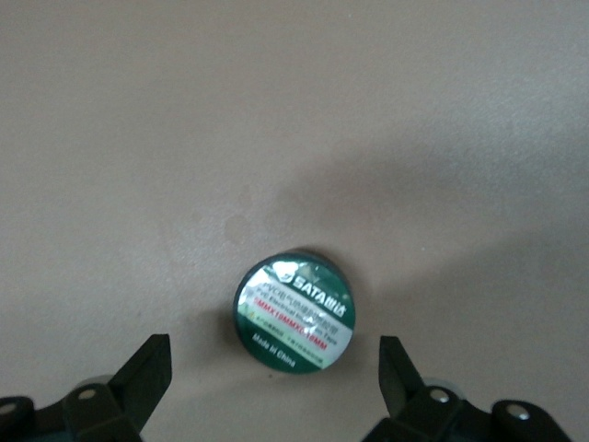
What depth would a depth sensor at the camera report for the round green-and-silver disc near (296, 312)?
144 mm

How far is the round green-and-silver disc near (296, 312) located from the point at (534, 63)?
148 mm

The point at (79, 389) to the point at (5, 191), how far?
132 mm

